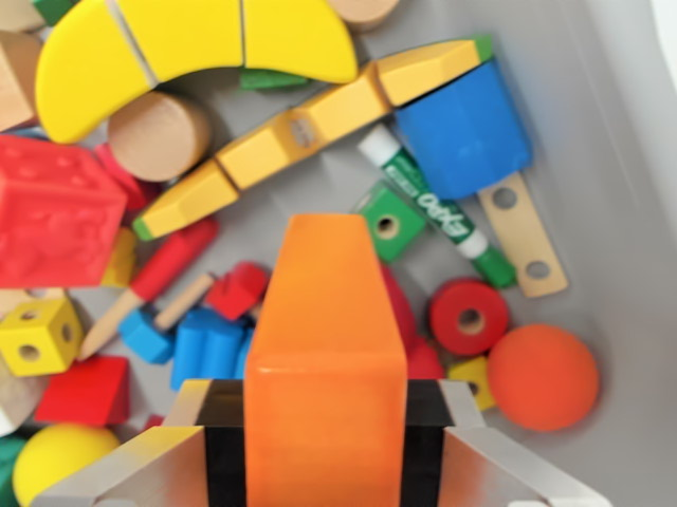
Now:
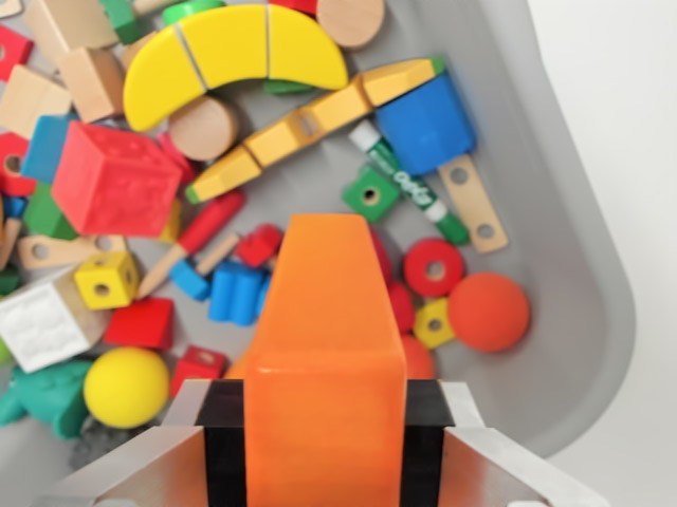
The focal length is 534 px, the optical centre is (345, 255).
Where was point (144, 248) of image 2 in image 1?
[88, 294]
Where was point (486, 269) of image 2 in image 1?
[538, 320]
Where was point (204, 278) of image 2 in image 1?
[165, 334]
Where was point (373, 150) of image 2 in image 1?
[391, 165]
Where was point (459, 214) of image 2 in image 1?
[504, 249]
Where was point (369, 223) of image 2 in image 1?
[385, 262]
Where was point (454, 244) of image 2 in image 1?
[496, 287]
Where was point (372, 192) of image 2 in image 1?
[389, 221]
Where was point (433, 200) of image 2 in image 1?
[469, 230]
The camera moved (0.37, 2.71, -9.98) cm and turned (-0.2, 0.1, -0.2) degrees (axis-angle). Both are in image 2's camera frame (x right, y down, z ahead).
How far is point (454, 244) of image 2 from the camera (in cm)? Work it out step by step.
Same point in image 1: (496, 287)
Lens distortion: small
Corrected for the turn = (496, 287) rotated by (0.2, -0.1, 0.2) degrees = (495, 286)
Parallax in y = 286 - 244 = 42 px
Pixels from centre = 286 - 255 = 31 px
Depth = (focal length * move down - pixels from centre * move ahead) / parallax = (534 * 2.71 - 31 * (-9.98)) / 42 = (1447.14 - (-309.38)) / 42 = 1756.52 / 42 = 41.8 cm
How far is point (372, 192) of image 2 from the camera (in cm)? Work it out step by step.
Same point in image 1: (389, 221)
Lens distortion: small
Corrected for the turn = (389, 221) rotated by (0.2, -0.1, 0.2) degrees = (388, 219)
Parallax in y = 219 - 192 = 27 px
Pixels from centre = 219 - 255 = -36 px
Depth = (focal length * move down - pixels from centre * move ahead) / parallax = (534 * 2.71 - (-36) * (-9.98)) / 27 = (1447.14 - 359.28) / 27 = 1087.86 / 27 = 40.3 cm
